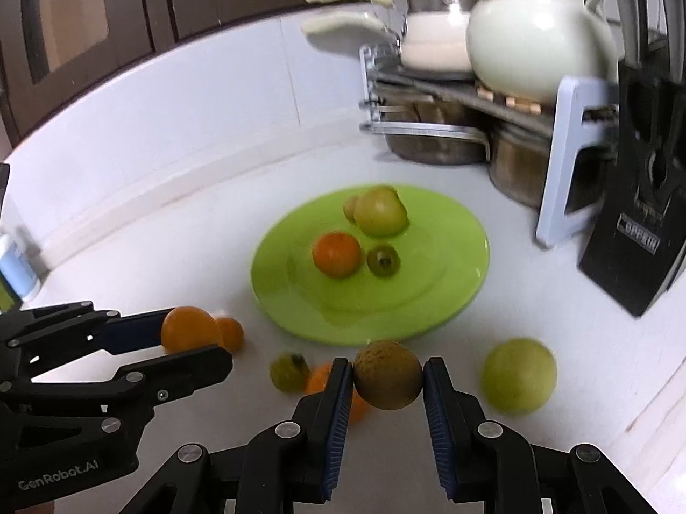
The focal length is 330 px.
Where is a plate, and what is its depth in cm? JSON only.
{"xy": [443, 249], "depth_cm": 30.1}
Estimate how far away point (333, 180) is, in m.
0.441
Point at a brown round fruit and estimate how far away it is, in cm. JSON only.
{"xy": [387, 372], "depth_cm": 10.9}
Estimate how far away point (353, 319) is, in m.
0.247
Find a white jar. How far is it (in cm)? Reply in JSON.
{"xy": [536, 28], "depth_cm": 19.1}
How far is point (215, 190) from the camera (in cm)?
47.1
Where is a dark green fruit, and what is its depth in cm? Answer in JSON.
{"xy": [383, 261], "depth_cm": 27.3}
